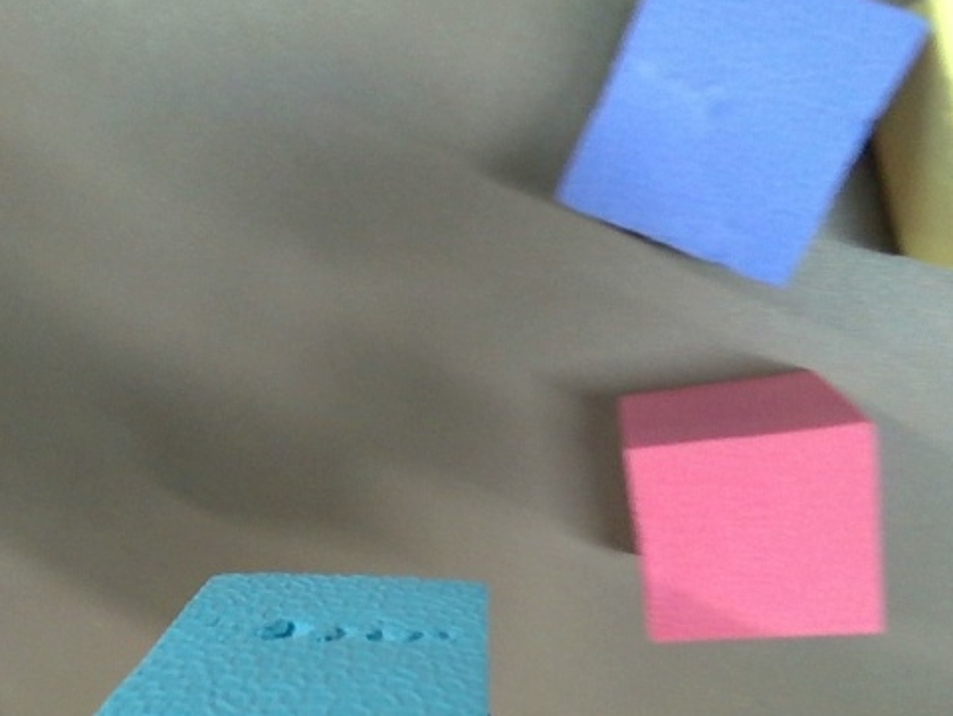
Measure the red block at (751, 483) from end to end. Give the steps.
Physical size: about 7.9 cm
Opposite edges: (745, 379), (762, 638)
Size in pixels = sqrt((762 - 745)^2 + (638 - 379)^2) = 260 px
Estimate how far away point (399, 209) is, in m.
0.258
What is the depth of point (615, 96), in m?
0.177
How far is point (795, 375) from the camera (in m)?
0.238
